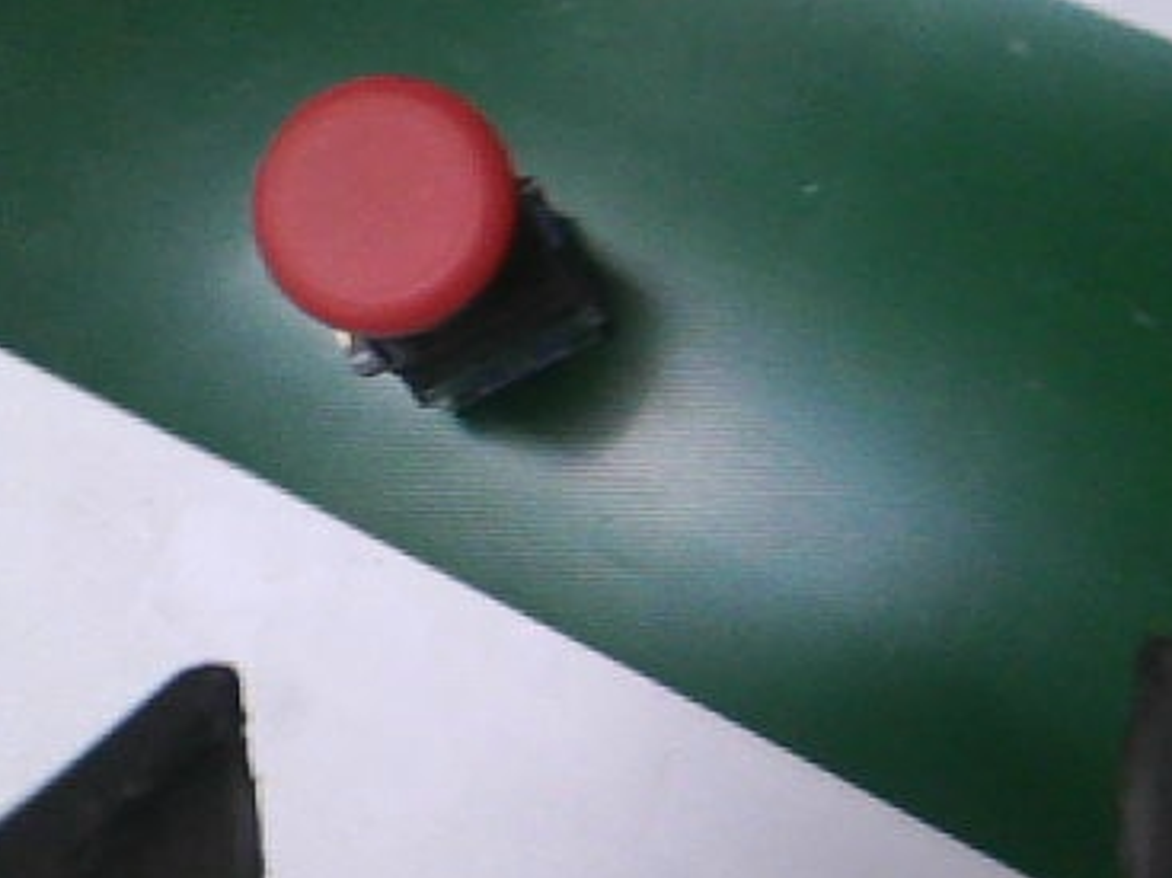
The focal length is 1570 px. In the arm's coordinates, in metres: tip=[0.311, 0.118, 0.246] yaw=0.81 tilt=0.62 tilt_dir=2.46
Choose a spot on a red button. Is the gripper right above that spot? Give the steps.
Red button: at (388, 189)
Where the gripper would land: (772, 760)
Error right in the image ≈ -0.048 m
Error up in the image ≈ 0.075 m
Image right, in the arm's axes = (cos(yaw), sin(yaw)) = (cos(0.81), sin(0.81)) = (0.689, 0.724)
Image up, in the arm's axes = (-sin(yaw), cos(yaw)) = (-0.724, 0.689)
Move = error right * image right + error up * image up = -0.048 * (0.689, 0.724) + 0.075 * (-0.724, 0.689) = (-0.087, 0.017) m
Target = tip + move = (0.311, 0.118) + (-0.087, 0.017) = (0.224, 0.135) m
Distance to move = sqrt((-0.087)^2 + 0.017^2) = 0.089 m
Lined up (within 0.02 m)? 0.089 >= 0.02, so no
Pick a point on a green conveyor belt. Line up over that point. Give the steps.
Green conveyor belt: at (1049, 340)
Where the gripper would land: (772, 760)
Error right in the image ≈ 0.051 m
Error up in the image ≈ 0.072 m
Image right, in the arm's axes = (cos(yaw), sin(yaw)) = (cos(0.81), sin(0.81)) = (0.689, 0.724)
Image up, in the arm's axes = (-sin(yaw), cos(yaw)) = (-0.724, 0.689)
Move = error right * image right + error up * image up = 0.051 * (0.689, 0.724) + 0.072 * (-0.724, 0.689) = (-0.017, 0.087) m
Target = tip + move = (0.311, 0.118) + (-0.017, 0.087) = (0.294, 0.205) m
Distance to move = sqrt((-0.017)^2 + 0.087^2) = 0.089 m
Lined up before the move (within 0.02 m)? 0.089 >= 0.02, so no
